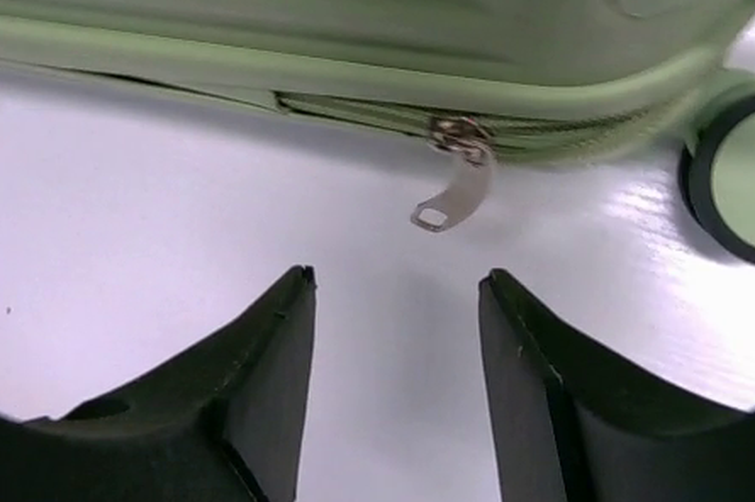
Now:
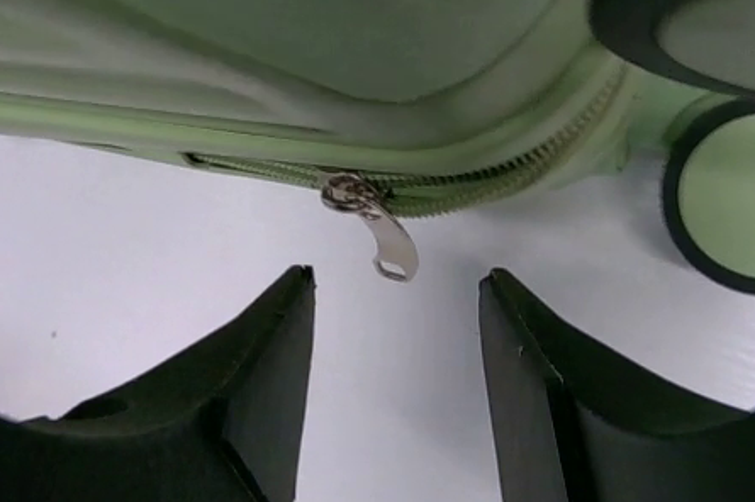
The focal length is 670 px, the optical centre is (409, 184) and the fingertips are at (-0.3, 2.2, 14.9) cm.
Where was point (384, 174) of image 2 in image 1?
[504, 119]
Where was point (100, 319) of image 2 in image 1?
[68, 296]
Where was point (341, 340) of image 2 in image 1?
[340, 328]
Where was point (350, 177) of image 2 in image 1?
[465, 121]
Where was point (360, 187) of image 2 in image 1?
[471, 132]
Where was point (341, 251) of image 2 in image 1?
[346, 238]
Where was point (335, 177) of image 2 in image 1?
[448, 121]
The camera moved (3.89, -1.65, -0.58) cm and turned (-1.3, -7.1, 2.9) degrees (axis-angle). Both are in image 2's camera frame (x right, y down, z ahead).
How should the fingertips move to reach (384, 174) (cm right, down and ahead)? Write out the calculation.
Same point in image 1: (504, 119)
Lens distortion: small
With the camera's turn undone = (504, 119) rotated by (1.3, 7.1, -2.9) degrees = (587, 95)
Parallax in x = 587 - 384 = 203 px
Pixels from centre = 587 - 409 = 178 px
Depth = (focal length * move right - pixels from centre * move ahead) / parallax = (670 * 3.89 - 178 * (-0.58)) / 203 = (2606.3 - (-103.24)) / 203 = 2709.54 / 203 = 13.3 cm
Right of the camera = (x - centre x) * depth / focal length = (384 - 409) * 13.3 / 670 = -0.5 cm
Down from the camera = (y - centre y) * depth / focal length = (174 - 184) * 13.3 / 670 = -0.2 cm
From the fingertips = (right, down, depth) - fingertips = (-0.5, -0.2, 13.3) - (-0.3, 2.2, 14.9) = (-0.2, -2.4, -1.6) cm
Between the fingers? no
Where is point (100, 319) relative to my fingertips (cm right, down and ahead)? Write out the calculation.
Same point in image 1: (68, 296)
Lens distortion: small
With the camera's turn undone = (68, 296) rotated by (1.3, 7.1, -2.9) degrees = (173, 289)
Parallax in x = 173 - 100 = 73 px
Pixels from centre = 173 - 409 = -236 px
Depth = (focal length * move right - pixels from centre * move ahead) / parallax = (670 * 3.89 - (-236) * (-0.58)) / 73 = (2606.3 - 136.88) / 73 = 2469.42 / 73 = 33.8 cm
Right of the camera = (x - centre x) * depth / focal length = (100 - 409) * 33.8 / 670 = -15.6 cm
Down from the camera = (y - centre y) * depth / focal length = (319 - 184) * 33.8 / 670 = 6.8 cm
From the fingertips = (right, down, depth) - fingertips = (-15.6, 6.8, 33.8) - (-0.3, 2.2, 14.9) = (-15.3, 4.6, 18.9) cm
Between the fingers? no
